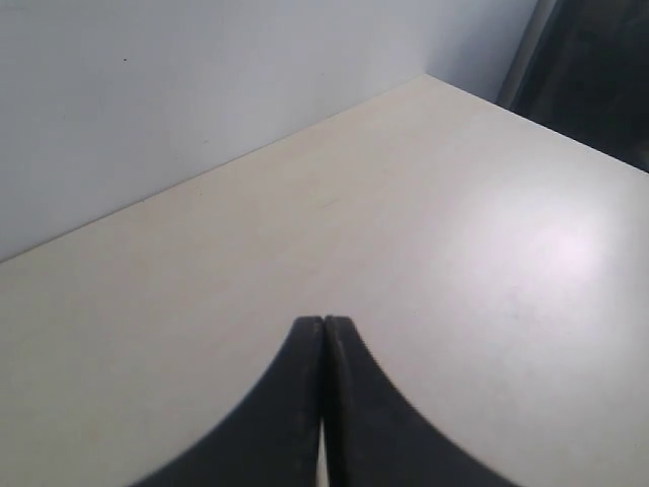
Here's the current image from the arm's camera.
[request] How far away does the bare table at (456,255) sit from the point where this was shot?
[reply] 22.5 inches
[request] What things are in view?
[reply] Dark gripper fingers, a pale tabletop, a grey-white wall or panel, and a dark area in the top right corner
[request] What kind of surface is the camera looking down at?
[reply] A plain, pale beige flat surface
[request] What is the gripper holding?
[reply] Nothing that can be seen
